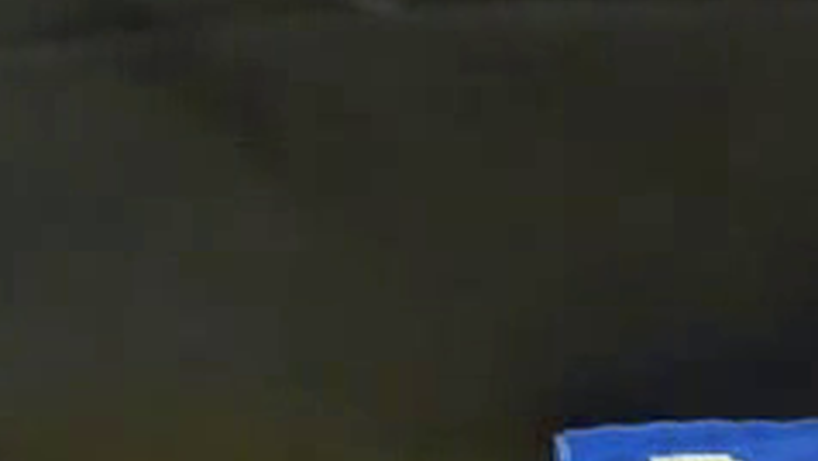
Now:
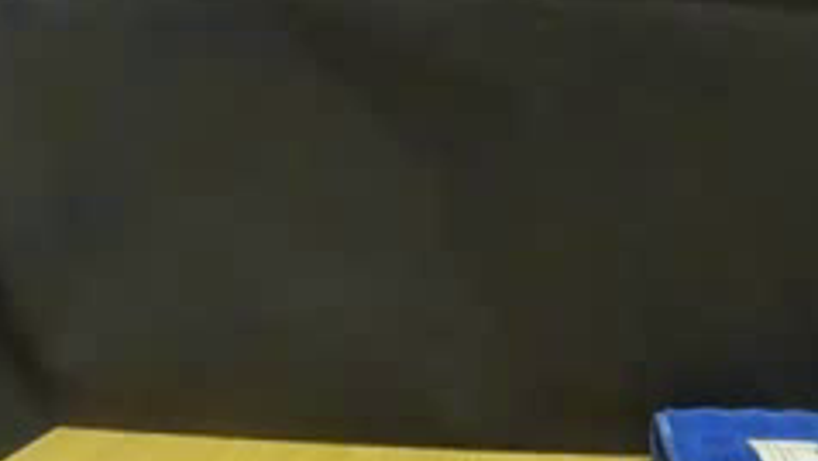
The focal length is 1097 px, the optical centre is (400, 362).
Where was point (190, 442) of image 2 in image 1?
out of view
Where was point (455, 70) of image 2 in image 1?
[309, 97]
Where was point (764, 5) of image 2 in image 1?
out of view
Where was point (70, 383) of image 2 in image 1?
out of view
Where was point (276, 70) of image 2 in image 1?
[130, 114]
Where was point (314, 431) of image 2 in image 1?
out of view
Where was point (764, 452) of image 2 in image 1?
out of view
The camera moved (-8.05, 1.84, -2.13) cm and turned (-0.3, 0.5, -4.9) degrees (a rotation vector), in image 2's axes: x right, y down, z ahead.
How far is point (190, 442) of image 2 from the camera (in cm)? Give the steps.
In image 1: out of view, so can't triangulate
Depth ≈ 76.1 cm
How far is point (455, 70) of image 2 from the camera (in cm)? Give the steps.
In image 1: (309, 97)
Lens distortion: too large to triangulate
Depth ≈ 67.7 cm
